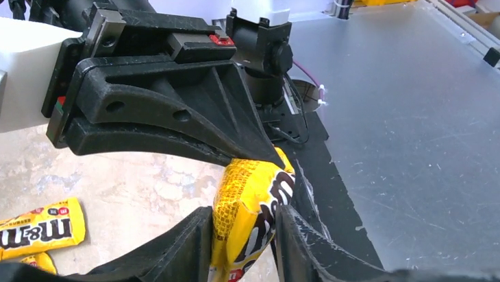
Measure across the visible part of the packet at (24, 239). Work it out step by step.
True size ≈ 4.5 cm
Opposite edges: (18, 216), (29, 254)
Size in the image = sqrt((29 - 18)^2 + (254 - 216)^2) = 40 px
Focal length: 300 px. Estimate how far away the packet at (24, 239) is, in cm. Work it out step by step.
Distance = focal length * true size / size in the image = 300 * 4.5 / 40 = 33.8 cm
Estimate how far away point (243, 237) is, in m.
0.137
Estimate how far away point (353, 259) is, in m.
0.082
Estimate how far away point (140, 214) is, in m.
0.371
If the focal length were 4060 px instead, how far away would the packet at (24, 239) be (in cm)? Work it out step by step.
Distance = focal length * true size / size in the image = 4060 * 4.5 / 40 = 456.8 cm
